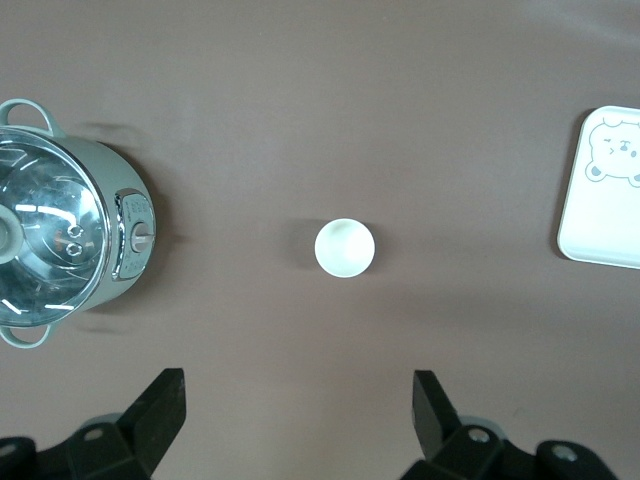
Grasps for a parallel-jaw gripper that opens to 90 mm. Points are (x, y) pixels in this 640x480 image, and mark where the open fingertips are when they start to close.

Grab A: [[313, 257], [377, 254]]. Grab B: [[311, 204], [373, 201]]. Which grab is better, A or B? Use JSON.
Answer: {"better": "A", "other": "misses"}

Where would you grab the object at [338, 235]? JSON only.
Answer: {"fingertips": [[312, 248], [376, 240]]}

